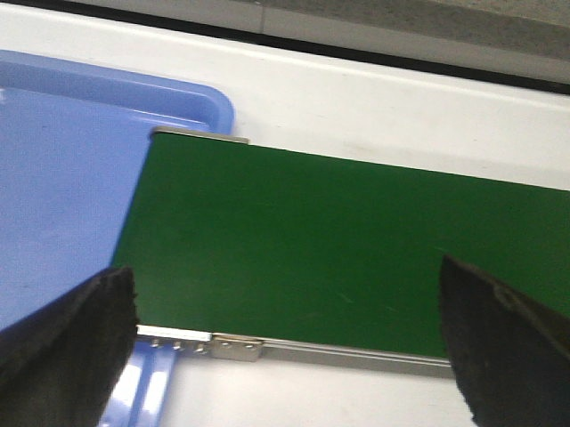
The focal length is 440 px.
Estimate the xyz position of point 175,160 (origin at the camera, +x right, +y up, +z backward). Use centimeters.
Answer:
(-8.5, 2.6, -33.7)

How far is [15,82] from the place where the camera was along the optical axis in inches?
16.53

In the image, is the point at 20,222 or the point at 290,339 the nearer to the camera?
the point at 290,339

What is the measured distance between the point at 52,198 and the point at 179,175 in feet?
0.429

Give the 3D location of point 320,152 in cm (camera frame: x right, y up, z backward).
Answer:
(3.5, 4.2, -44.4)

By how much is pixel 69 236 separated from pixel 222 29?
291mm

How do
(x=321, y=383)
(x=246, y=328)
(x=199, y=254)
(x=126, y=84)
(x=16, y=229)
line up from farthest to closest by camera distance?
(x=126, y=84) → (x=16, y=229) → (x=321, y=383) → (x=199, y=254) → (x=246, y=328)

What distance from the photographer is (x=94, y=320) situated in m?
0.086

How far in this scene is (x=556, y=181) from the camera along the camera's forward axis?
460 millimetres

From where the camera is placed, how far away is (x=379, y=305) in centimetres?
30.3

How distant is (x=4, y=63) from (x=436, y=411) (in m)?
0.476

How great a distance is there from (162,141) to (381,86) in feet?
0.892

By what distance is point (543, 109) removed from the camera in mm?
511

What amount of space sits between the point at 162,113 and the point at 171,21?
138 millimetres

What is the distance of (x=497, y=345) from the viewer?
0.086 meters

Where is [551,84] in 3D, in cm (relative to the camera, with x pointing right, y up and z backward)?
(32.3, 13.2, -53.5)

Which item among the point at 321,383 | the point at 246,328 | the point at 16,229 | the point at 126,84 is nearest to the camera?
the point at 246,328

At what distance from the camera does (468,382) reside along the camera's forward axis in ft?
0.314

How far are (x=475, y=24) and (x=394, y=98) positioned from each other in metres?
0.107

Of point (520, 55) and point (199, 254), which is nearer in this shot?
point (199, 254)

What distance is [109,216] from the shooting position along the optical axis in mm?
377

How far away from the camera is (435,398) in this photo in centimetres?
33.7

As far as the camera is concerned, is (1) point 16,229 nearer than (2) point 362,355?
No
